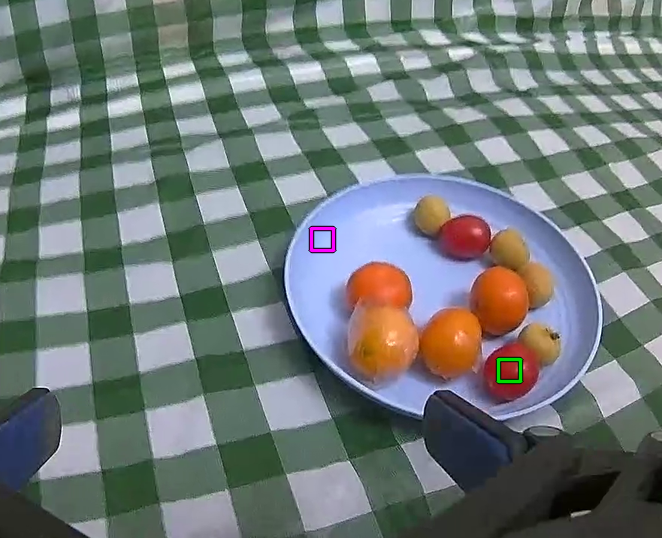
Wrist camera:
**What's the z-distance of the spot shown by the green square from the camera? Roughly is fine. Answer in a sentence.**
Looking through the camera, the spot shown by the green square is about 0.29 m away.

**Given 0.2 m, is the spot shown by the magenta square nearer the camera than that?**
No.

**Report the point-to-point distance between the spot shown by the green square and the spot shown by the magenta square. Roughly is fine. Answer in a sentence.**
The spot shown by the magenta square lies at a distance from the spot shown by the green square of about 0.15 m.

